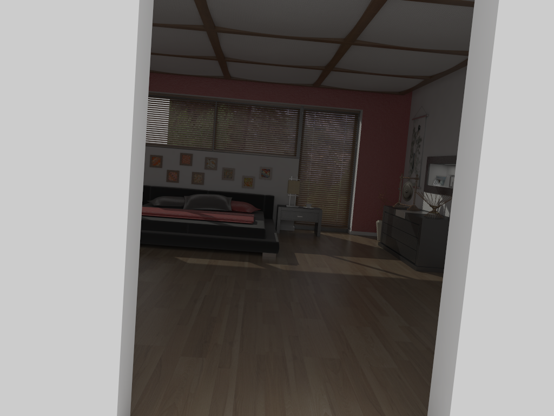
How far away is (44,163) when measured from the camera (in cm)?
162

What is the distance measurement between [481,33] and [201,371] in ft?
6.47

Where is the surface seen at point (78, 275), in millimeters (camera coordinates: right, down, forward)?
(-684, 234, 1655)

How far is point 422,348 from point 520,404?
1.28m

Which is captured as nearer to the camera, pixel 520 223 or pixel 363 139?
pixel 520 223

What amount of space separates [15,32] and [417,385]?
92.7 inches

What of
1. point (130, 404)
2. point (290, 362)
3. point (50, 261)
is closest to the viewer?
point (50, 261)

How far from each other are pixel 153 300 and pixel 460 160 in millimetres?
2517

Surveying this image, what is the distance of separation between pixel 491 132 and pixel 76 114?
1417mm

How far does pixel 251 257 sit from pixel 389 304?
1.95m

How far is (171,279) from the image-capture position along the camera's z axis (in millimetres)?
4205

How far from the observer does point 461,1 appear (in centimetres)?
349

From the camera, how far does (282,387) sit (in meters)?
2.34

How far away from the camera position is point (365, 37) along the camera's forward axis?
4694mm

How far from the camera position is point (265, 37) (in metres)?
4.94

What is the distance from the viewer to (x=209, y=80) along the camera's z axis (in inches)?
309

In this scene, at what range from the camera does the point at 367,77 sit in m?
6.51

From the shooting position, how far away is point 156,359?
253cm

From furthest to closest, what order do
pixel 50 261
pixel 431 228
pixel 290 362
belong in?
pixel 431 228 → pixel 290 362 → pixel 50 261

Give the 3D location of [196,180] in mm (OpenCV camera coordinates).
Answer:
(-1330, -449, 7892)

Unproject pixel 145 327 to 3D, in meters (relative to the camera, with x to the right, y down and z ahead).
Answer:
(-0.82, 0.75, 3.00)

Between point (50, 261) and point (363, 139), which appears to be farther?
point (363, 139)
